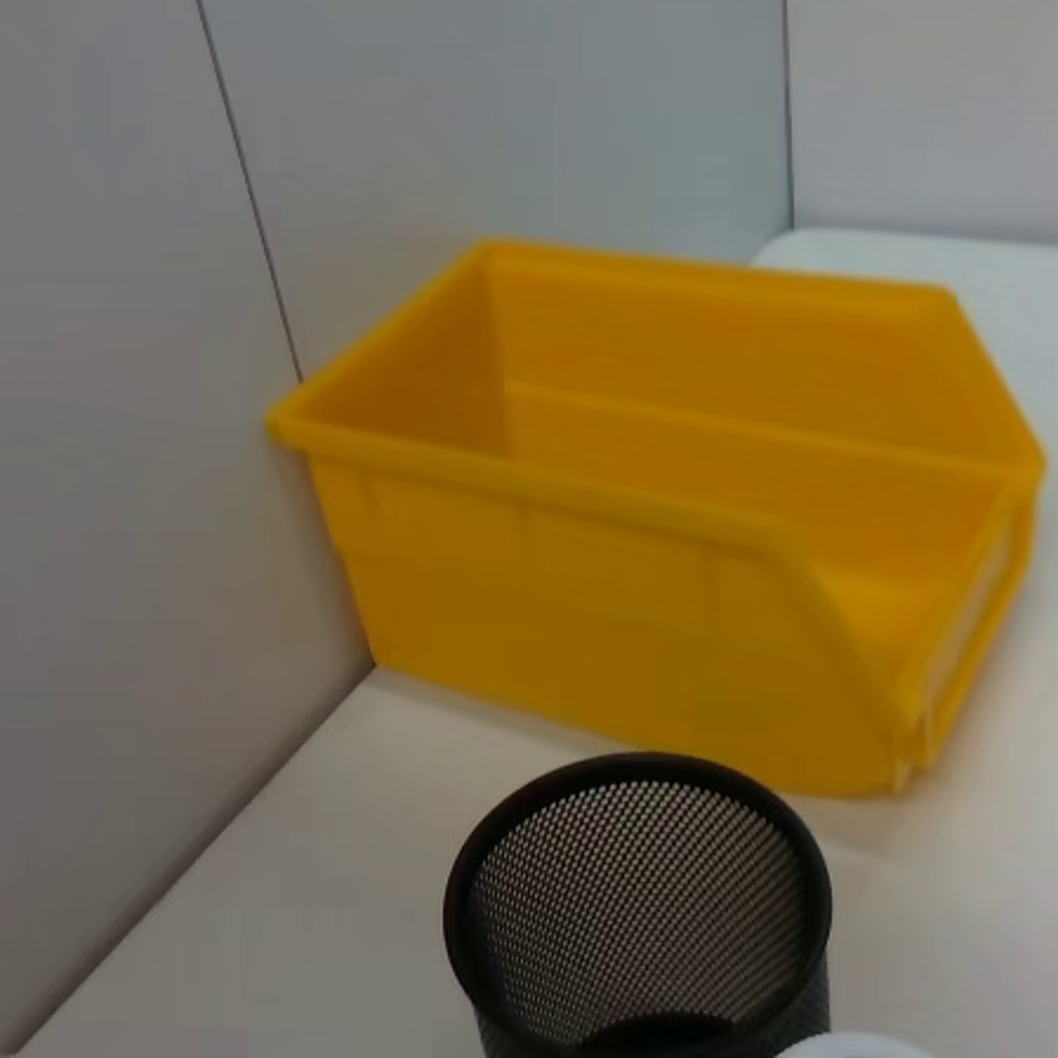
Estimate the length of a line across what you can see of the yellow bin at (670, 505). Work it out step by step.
Actual size ≈ 24.1 cm
Opposite edges: (315, 481), (1027, 556)
Size in pixels = √((1027 − 315)² + (556 − 481)²) = 716 px
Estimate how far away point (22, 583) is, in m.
0.400
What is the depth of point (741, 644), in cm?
42.1
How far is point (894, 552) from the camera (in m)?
0.520
